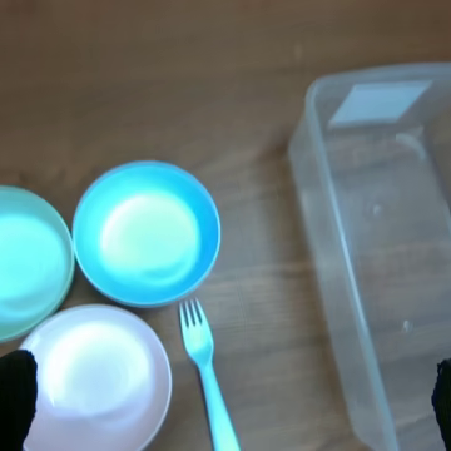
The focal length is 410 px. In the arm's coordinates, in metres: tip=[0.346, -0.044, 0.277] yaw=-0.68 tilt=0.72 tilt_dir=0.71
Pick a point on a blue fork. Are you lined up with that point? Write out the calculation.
Blue fork: at (198, 337)
Spot straight below the gripper: (184, 340)
Gap right in the image ≈ 0.012 m
Gap up in the image ≈ 0.004 m
Image right, in the arm's axes = (cos(yaw), sin(yaw)) = (cos(-0.68), sin(-0.68)) = (0.778, -0.629)
Image up, in the arm's axes = (-sin(yaw), cos(yaw)) = (0.629, 0.778)
Move = gap right * image right + gap up * image up = 0.012 * (0.778, -0.629) + 0.004 * (0.629, 0.778) = (0.012, -0.004) m
Goal = tip + move = (0.346, -0.044) + (0.012, -0.004) = (0.358, -0.048) m
Distance to move = sqrt(0.012^2 + (-0.004)^2) = 0.013 m
Lined up (within 0.02 m)? 0.013 < 0.02, so yes
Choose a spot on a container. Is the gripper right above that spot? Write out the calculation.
Container: at (442, 274)
Spot straight below the gripper: (184, 340)
Gap right in the image ≈ 0.261 m
Gap up in the image ≈ 0.067 m
Image right, in the arm's axes = (cos(yaw), sin(yaw)) = (cos(-0.68), sin(-0.68)) = (0.778, -0.629)
Image up, in the arm's axes = (-sin(yaw), cos(yaw)) = (0.629, 0.778)
Move = gap right * image right + gap up * image up = 0.261 * (0.778, -0.629) + 0.067 * (0.629, 0.778) = (0.245, -0.112) m
Goal = tip + move = (0.346, -0.044) + (0.245, -0.112) = (0.591, -0.156) m
Distance to move = sqrt(0.245^2 + (-0.112)^2) = 0.269 m
Lined up (within 0.02 m)? 0.269 >= 0.02, so no
